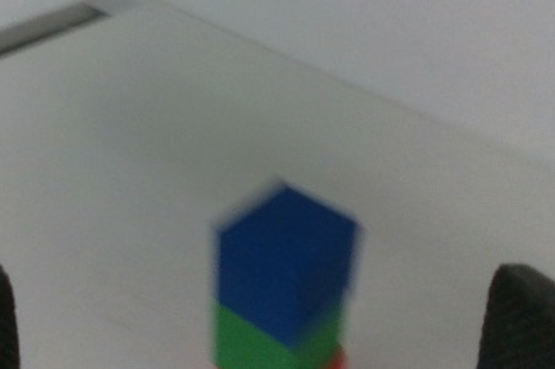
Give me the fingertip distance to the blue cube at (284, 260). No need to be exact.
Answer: Roughly 8 inches.
